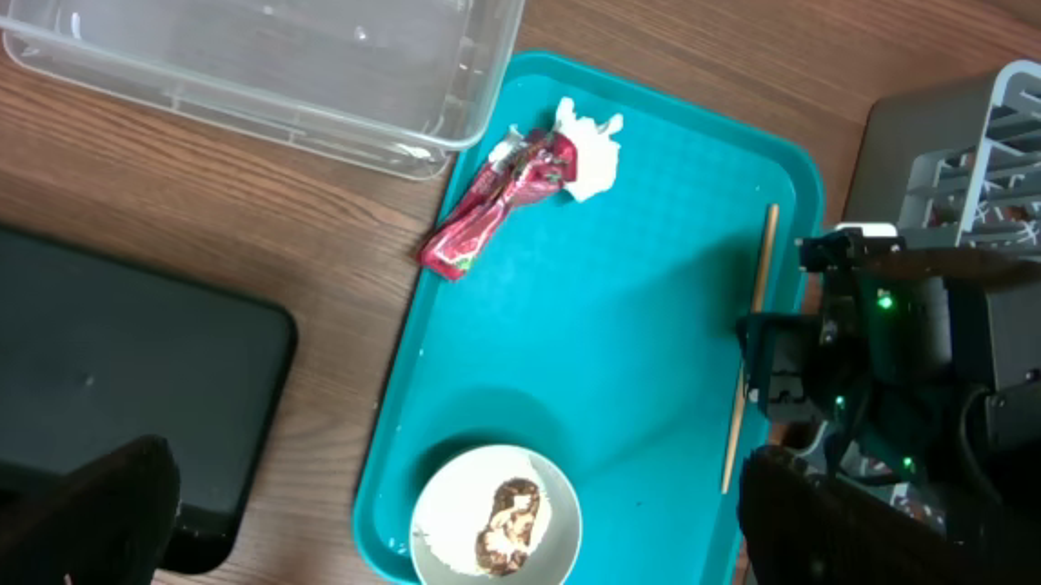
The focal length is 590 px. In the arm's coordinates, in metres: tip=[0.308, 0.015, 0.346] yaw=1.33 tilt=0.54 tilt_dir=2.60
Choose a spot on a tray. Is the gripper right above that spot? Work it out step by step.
Tray: pixel (642, 349)
Spot straight below the gripper: (374, 330)
Error right in the image: about 0.213 m
Error up in the image: about -0.016 m
Image right, in the arm's axes = (cos(yaw), sin(yaw)) = (cos(1.33), sin(1.33)) = (0.238, 0.971)
Image up, in the arm's axes = (-sin(yaw), cos(yaw)) = (-0.971, 0.238)
Move = error right * image right + error up * image up = 0.213 * (0.238, 0.971) + (-0.016) * (-0.971, 0.238) = (0.066, 0.203) m
Target = tip + move = (0.308, 0.015) + (0.066, 0.203) = (0.374, 0.218) m
Length of the move = sqrt(0.066^2 + 0.203^2) = 0.213 m
Lined up (within 0.02 m)? 0.213 >= 0.02, so no
